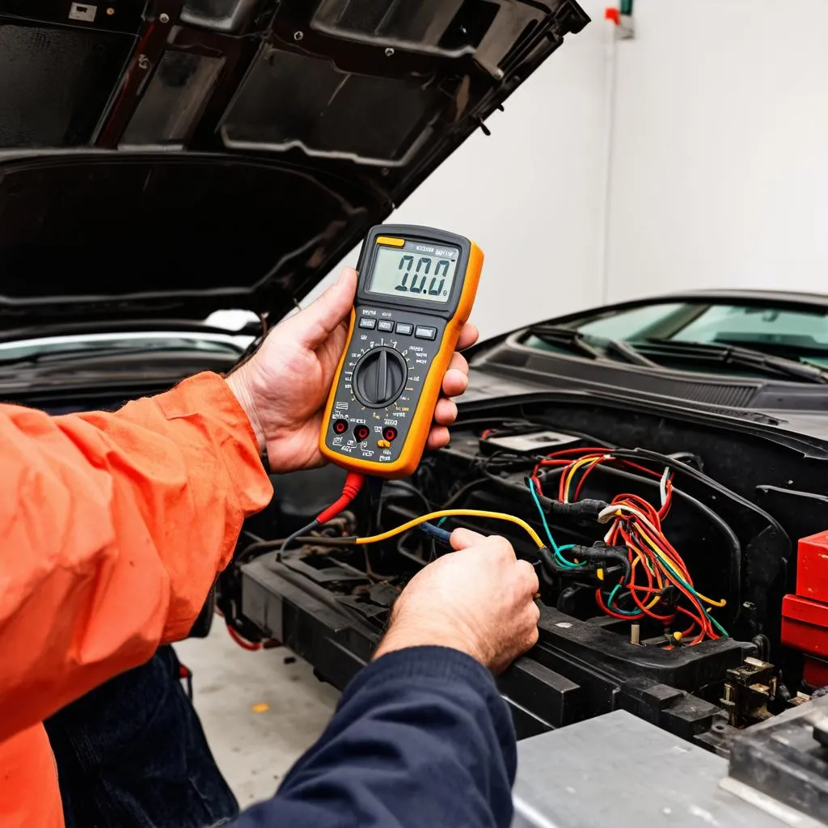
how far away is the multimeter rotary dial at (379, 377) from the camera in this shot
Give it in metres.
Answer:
About 0.925 m.
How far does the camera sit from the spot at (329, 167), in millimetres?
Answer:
About 1209 mm.
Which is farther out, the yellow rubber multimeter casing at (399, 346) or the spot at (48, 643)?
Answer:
The yellow rubber multimeter casing at (399, 346).
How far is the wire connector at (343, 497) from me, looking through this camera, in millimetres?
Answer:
About 909 mm.
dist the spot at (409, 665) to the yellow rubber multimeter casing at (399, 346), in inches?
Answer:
About 12.6 in.
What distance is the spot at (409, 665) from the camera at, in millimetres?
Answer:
About 664 mm.
